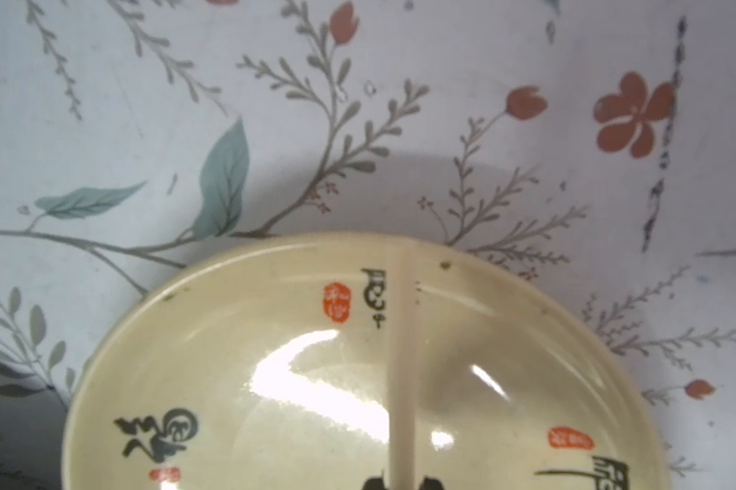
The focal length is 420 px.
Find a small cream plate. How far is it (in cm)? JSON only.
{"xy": [262, 485], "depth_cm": 12.2}
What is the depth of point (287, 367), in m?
0.11
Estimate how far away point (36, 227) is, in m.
0.11
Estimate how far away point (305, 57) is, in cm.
9.2
